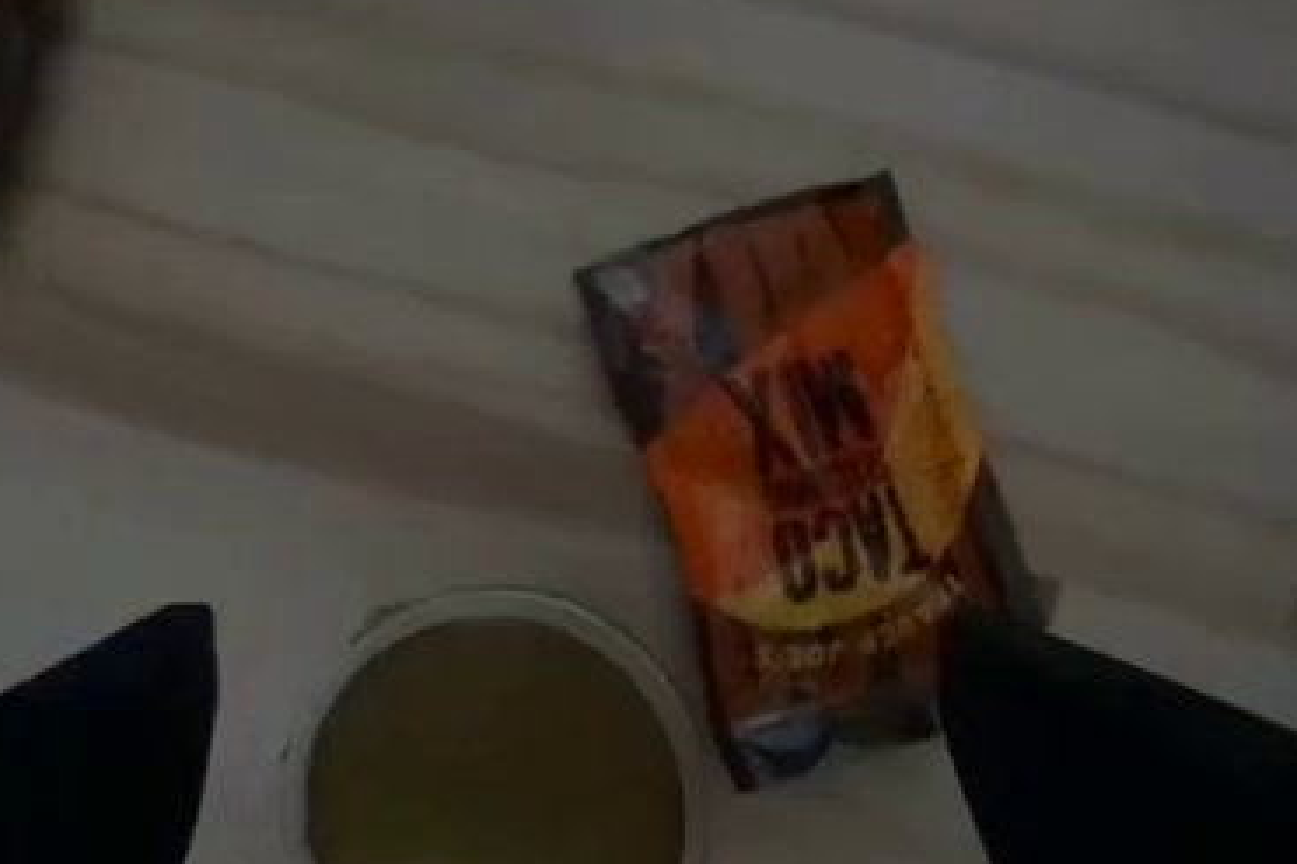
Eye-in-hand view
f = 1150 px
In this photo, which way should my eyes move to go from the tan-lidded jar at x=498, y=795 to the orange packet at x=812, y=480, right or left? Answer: Right.
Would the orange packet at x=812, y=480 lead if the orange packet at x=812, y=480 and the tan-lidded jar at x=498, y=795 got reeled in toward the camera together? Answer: No.
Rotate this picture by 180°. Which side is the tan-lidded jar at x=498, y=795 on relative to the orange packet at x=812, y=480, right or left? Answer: Right.
